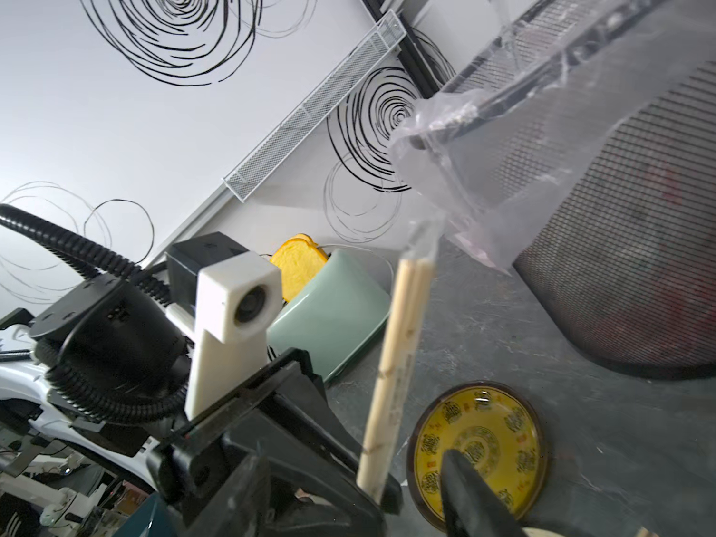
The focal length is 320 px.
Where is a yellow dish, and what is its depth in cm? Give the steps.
Pixel: (478, 439)
Edge pixels: (405, 466), (545, 441)
Span in the image = √((545 − 405)² + (466 − 441)²) = 142 px
True span ≈ 14.9 cm
Distance = focal length × true span ÷ span in the image = 320 × 14.9 ÷ 142 = 33.6 cm
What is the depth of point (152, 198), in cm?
61.9
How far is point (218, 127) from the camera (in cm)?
63.3
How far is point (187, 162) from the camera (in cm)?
62.5
